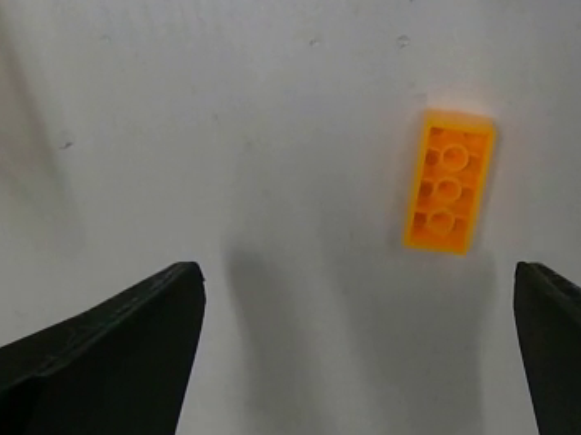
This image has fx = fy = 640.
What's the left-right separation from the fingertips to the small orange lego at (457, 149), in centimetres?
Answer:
Right 2.4cm.
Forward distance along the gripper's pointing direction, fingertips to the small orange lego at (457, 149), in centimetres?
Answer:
2.4cm.
